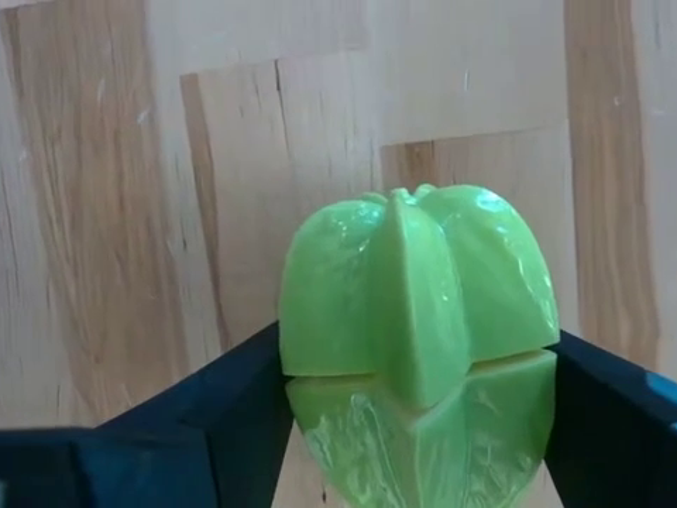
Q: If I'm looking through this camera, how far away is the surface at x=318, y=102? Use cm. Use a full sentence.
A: The surface at x=318, y=102 is at a depth of 10.9 cm.
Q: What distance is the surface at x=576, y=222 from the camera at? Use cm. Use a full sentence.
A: From the viewpoint of this photo, the surface at x=576, y=222 is 10.4 cm away.
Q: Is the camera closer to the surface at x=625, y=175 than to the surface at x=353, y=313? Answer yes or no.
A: No
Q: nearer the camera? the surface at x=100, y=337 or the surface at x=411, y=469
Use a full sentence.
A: When the surface at x=100, y=337 and the surface at x=411, y=469 are compared by distance to the camera, the closer is the surface at x=411, y=469.
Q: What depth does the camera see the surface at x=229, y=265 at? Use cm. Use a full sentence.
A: The distance from the camera to the surface at x=229, y=265 is 11.8 cm.
